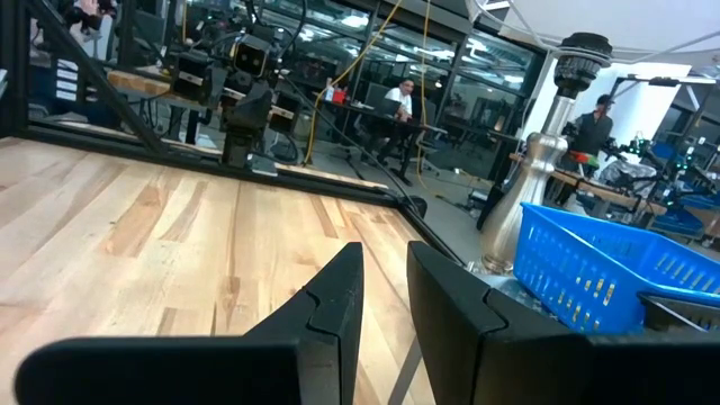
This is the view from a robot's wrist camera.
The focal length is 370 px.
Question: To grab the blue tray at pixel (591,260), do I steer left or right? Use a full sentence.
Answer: The blue tray lies to the gripper's right.

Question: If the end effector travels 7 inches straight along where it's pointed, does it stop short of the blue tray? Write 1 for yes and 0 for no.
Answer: 0

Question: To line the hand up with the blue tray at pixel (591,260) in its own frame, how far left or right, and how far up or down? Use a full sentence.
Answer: Move the gripper 5.1 inches right and 2.2 inches down.

